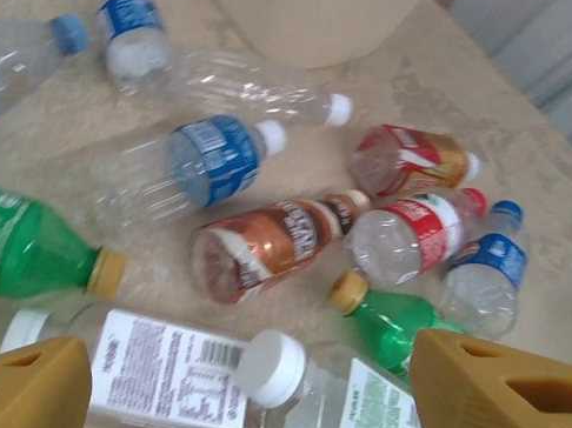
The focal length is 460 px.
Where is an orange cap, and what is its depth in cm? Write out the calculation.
Location: (347, 293)
Endpoints: (334, 306), (362, 277)
Apparent size = √((362 - 334)² + (306 - 277)²) = 40 px
Real size ≈ 3.0 cm
Distance = focal length × real size / apparent size = 460 × 3.0 / 40 = 34.5 cm
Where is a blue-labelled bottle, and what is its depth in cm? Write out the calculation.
Location: (131, 24)
Endpoints: (98, 26), (157, 13)
Apparent size = √((157 - 98)² + (26 - 13)²) = 60 px
Real size ≈ 5.1 cm
Distance = focal length × real size / apparent size = 460 × 5.1 / 60 = 39.1 cm
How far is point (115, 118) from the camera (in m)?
0.390
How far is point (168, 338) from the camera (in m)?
0.277
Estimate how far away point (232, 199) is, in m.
0.389
